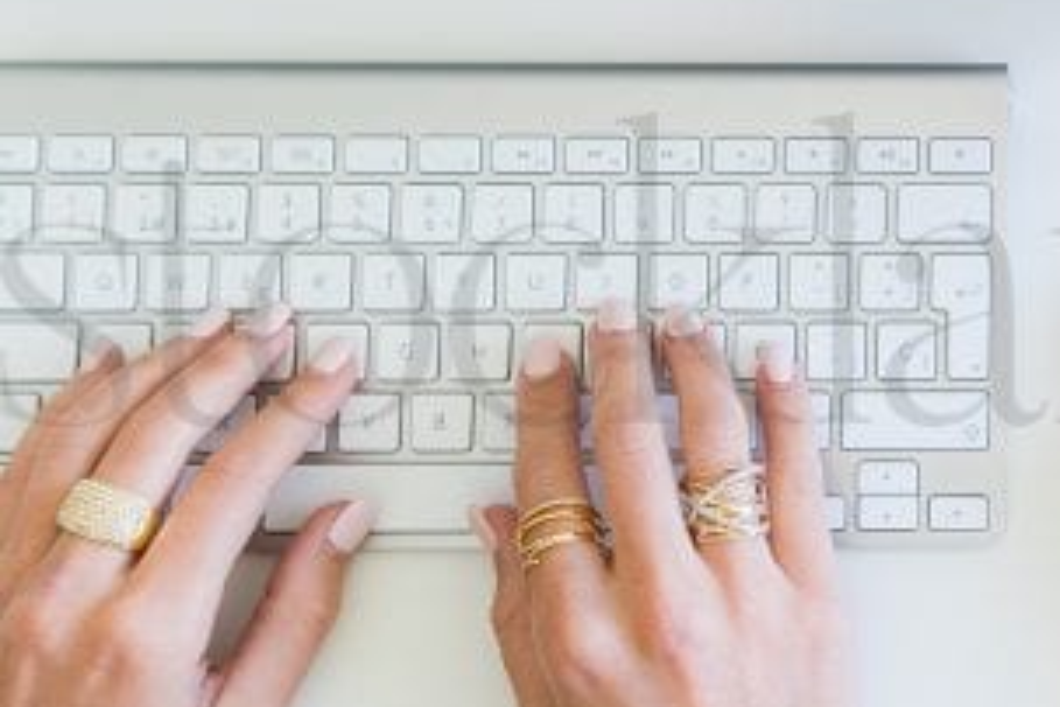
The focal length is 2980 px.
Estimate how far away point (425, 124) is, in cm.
82.6
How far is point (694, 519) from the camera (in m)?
0.797
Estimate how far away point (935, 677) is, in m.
0.807
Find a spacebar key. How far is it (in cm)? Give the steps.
Position in the image: (390, 495)
Edge pixels: (271, 502), (509, 491)
Size in the image = sqrt((509 - 271)^2 + (502 - 491)^2) = 238 px
True size ≈ 6.5 cm
Depth = focal length * true size / size in the image = 2980 * 6.5 / 238 = 81.4 cm
